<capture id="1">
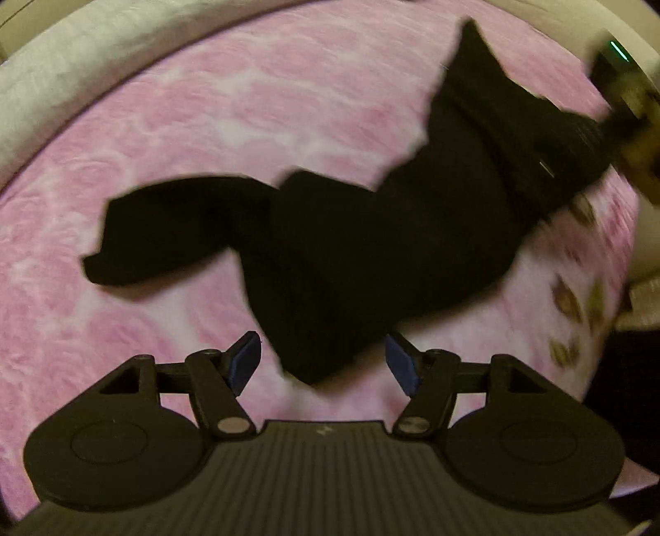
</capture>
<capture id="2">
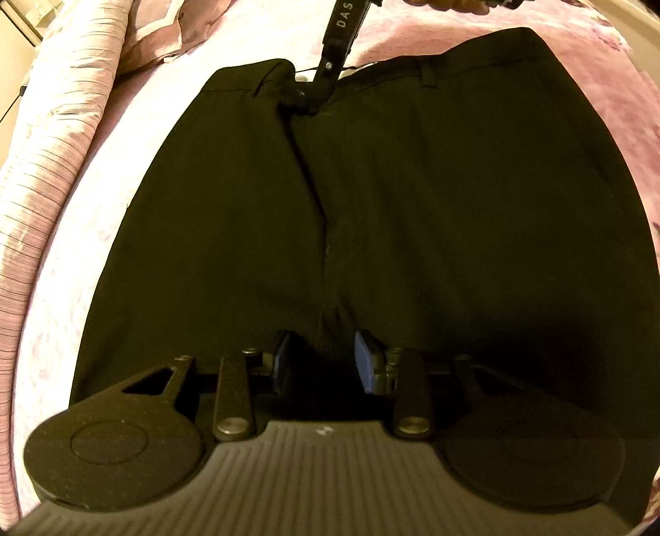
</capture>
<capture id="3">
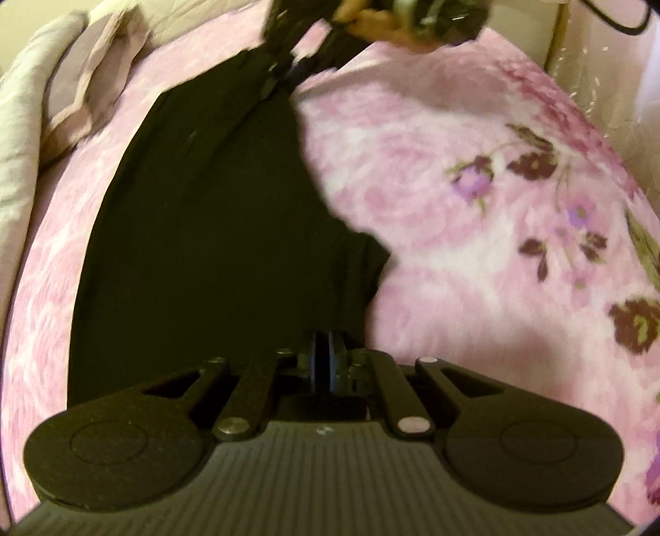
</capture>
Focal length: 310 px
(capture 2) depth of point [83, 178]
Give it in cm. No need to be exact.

Roughly 35 cm.

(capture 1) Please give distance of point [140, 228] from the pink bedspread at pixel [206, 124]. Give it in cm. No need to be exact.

Roughly 18 cm.

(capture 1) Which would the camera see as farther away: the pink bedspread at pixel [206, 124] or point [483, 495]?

The pink bedspread at pixel [206, 124].

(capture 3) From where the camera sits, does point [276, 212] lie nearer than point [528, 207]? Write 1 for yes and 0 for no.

0

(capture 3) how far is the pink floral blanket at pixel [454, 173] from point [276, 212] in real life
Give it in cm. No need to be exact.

Roughly 14 cm.

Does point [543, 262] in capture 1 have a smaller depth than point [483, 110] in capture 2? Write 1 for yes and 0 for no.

0

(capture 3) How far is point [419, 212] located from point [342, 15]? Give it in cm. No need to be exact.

Roughly 16 cm.

